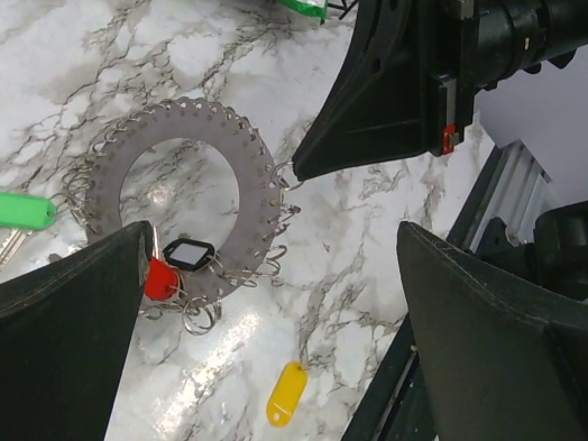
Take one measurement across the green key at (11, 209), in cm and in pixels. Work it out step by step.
True span ≈ 2.2 cm
Opposite edges: (10, 226), (13, 193)
Span in pixels = √((13 − 10)² + (226 − 193)²) = 33 px
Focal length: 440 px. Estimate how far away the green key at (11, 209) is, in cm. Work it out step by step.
Distance from the camera = focal length × true span ÷ span in pixels = 440 × 2.2 ÷ 33 = 29.3 cm
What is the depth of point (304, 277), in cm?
39.1
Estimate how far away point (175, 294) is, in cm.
26.7
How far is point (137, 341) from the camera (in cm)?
29.3
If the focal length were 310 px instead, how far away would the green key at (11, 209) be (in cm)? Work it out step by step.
Distance from the camera = focal length × true span ÷ span in pixels = 310 × 2.2 ÷ 33 = 20.7 cm
